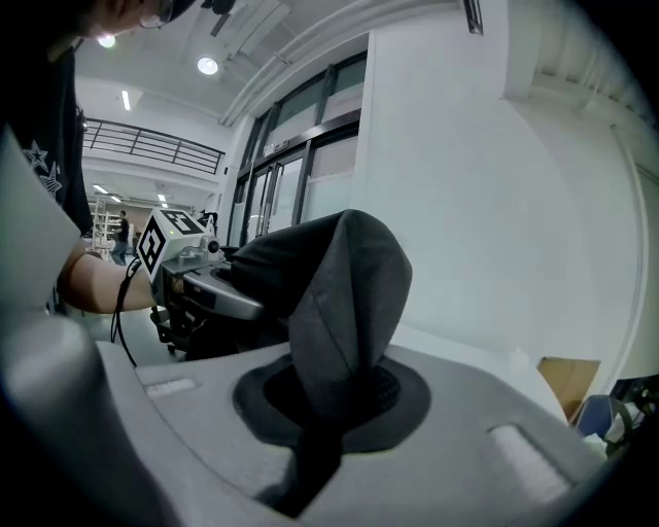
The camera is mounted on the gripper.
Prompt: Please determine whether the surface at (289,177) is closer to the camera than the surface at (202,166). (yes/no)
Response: yes

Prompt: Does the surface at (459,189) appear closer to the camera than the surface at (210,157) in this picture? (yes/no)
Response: yes

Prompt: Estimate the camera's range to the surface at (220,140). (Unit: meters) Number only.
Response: 3.45

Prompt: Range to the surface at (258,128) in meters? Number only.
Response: 3.26

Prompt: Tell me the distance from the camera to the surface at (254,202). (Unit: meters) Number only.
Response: 2.74

